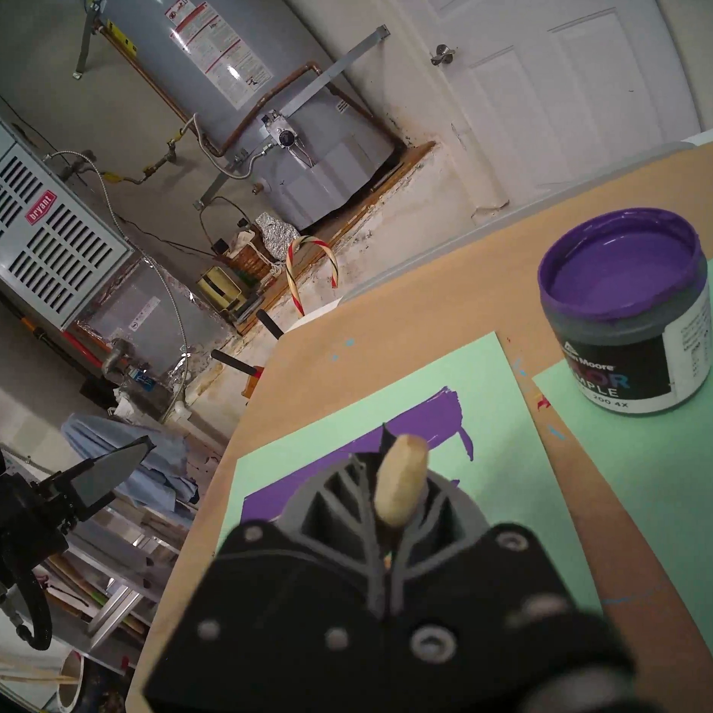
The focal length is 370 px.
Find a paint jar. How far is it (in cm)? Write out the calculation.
Position in the image: (625, 277)
Opposite edges: (550, 322), (709, 301)
Size in the image = sqrt((709 - 550)**2 + (322 - 301)**2) = 160 px
Real size ~ 6.5 cm
Depth = focal length * real size / size in the image = 370 * 6.5 / 160 = 15.0 cm
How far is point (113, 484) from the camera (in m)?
0.27
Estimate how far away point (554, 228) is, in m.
0.32
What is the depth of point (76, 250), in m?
1.01
